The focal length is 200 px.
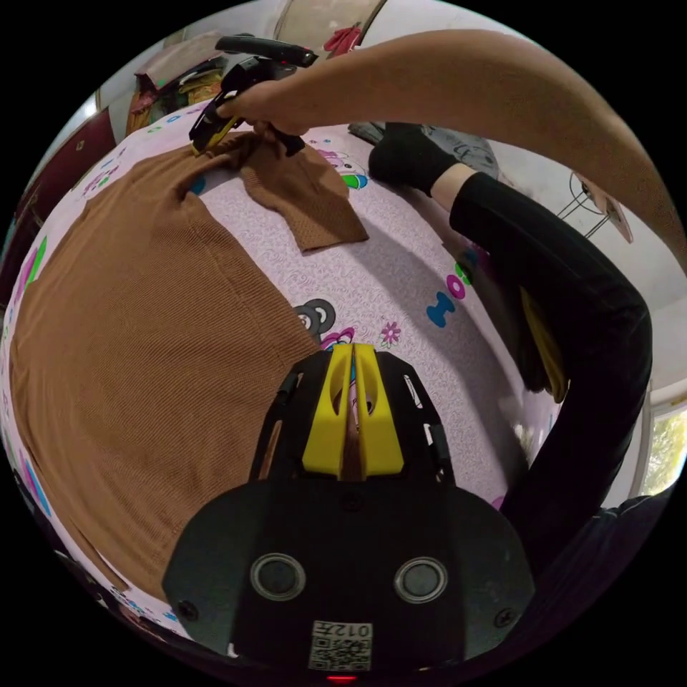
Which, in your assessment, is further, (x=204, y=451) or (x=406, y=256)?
(x=406, y=256)

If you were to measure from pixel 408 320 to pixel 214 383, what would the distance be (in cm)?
20.6

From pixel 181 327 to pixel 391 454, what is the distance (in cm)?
18.8

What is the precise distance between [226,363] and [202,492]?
0.384 feet

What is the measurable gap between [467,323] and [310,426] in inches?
10.66

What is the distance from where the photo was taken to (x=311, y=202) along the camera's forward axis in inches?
8.18

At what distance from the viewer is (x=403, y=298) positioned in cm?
22.8

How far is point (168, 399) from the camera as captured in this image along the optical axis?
0.420ft

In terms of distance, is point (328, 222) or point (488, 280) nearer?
point (328, 222)

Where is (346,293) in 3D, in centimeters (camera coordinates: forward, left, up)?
(20.5, 0.1, 5.8)

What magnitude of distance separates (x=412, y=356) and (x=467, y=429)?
13.2 centimetres

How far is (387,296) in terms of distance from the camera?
0.221 m

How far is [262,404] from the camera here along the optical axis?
0.501ft

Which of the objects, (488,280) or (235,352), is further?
(488,280)

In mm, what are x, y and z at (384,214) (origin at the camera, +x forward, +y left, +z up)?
(250, -53, 192)

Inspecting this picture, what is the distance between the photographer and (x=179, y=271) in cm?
14.9

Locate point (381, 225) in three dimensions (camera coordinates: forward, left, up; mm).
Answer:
(242, -45, 166)

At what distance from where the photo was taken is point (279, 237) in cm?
19.3

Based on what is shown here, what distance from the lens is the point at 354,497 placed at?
4.9 centimetres

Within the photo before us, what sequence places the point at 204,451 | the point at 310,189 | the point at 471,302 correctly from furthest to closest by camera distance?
the point at 471,302, the point at 310,189, the point at 204,451

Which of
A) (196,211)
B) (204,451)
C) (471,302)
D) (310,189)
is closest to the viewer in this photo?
(204,451)

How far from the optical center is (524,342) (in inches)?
12.13
